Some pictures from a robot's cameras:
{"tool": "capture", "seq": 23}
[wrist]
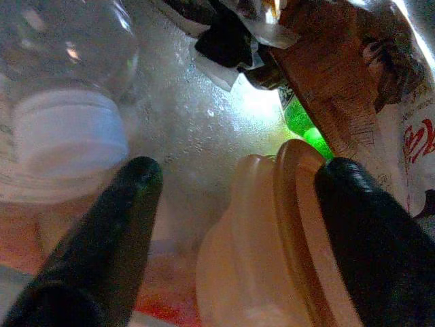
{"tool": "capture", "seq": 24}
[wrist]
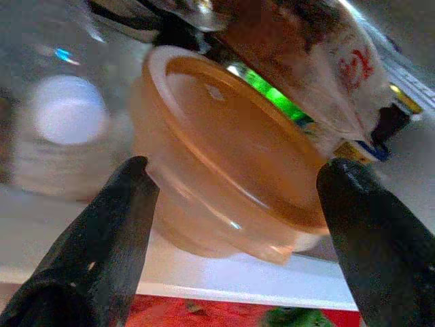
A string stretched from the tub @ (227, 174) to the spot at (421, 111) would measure 48.0 centimeters.
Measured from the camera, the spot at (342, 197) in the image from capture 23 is 7.9 centimeters away.
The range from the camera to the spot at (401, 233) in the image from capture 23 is 6.1 centimeters.
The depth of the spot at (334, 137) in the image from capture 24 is 35.7 centimeters.
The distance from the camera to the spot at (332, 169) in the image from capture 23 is 9.0 centimeters.
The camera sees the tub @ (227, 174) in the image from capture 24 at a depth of 9.4 centimeters.
